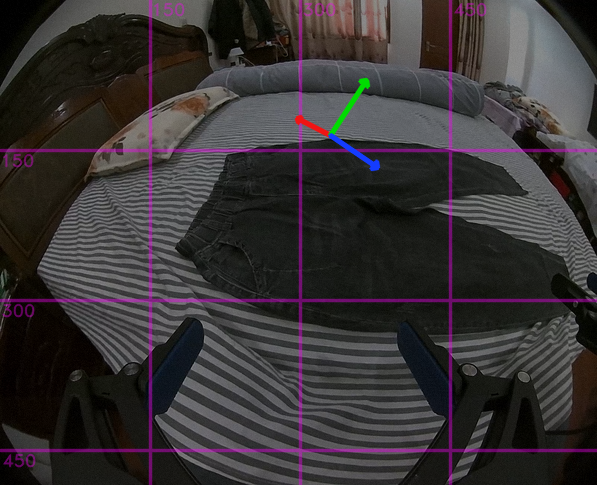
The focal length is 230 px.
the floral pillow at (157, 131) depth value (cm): 49.4
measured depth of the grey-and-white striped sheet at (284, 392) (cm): 20.8
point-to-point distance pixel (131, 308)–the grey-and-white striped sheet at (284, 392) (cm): 26.9
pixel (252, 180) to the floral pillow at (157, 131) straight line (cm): 38.8
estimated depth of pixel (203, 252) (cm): 32.0
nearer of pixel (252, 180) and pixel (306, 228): pixel (306, 228)
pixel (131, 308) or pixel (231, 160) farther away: pixel (231, 160)
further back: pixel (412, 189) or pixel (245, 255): pixel (412, 189)
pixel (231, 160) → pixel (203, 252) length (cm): 25.8
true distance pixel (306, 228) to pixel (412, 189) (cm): 23.3
